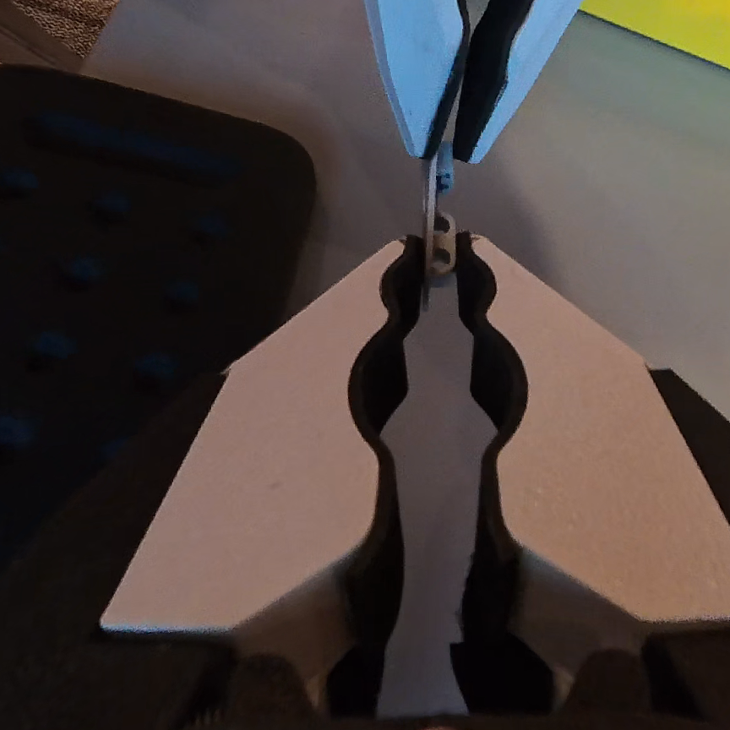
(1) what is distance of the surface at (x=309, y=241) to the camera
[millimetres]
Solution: 218 mm
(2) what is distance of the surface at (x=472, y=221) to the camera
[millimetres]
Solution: 235 mm
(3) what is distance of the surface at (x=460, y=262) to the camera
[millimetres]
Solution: 122 mm
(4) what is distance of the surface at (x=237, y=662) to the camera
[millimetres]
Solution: 68 mm
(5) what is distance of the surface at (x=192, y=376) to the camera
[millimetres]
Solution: 173 mm
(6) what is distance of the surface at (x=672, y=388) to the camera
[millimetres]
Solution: 89 mm
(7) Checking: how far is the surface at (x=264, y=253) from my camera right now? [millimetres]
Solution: 193 mm
